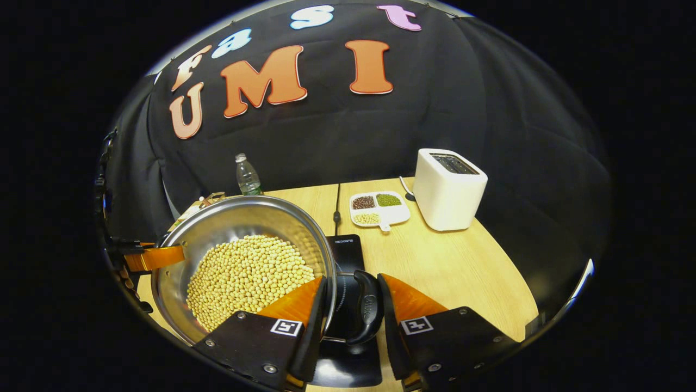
Need to know the nearer one: the induction cooktop at (348, 245) or the soybeans at (245, 277). The soybeans
Work out how far the point at (317, 238) is from the camera's viewpoint. A rough figure will do. 0.17 m
Please determine how far apart the induction cooktop at (348, 245) and the soybeans at (245, 277) are. A rough figure will do. 0.20 m
how far away is the point at (404, 142) from the camera in this shot
A rough figure will do. 0.64 m
The point at (227, 262): more than 0.11 m from the lens or not? Yep
